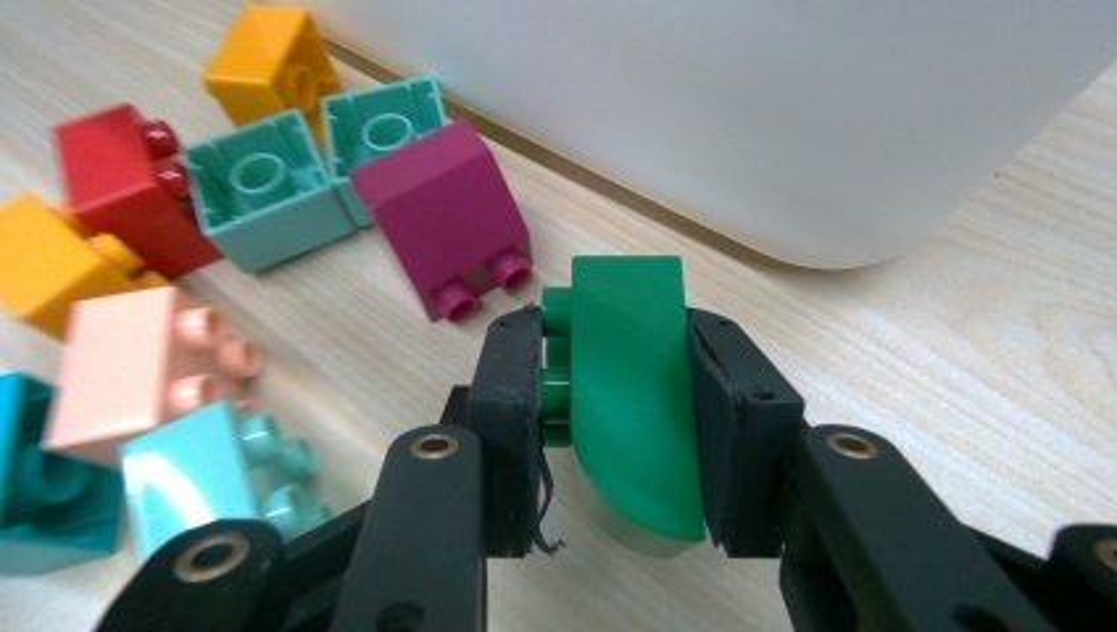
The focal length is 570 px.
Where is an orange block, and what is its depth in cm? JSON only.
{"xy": [270, 61], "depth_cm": 15.1}
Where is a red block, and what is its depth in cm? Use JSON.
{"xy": [111, 180], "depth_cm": 13.2}
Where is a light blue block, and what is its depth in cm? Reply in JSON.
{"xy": [209, 480], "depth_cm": 9.9}
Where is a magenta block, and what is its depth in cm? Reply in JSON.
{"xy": [441, 219], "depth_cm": 13.4}
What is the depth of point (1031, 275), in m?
0.153
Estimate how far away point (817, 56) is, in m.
0.097
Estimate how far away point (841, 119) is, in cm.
10.4
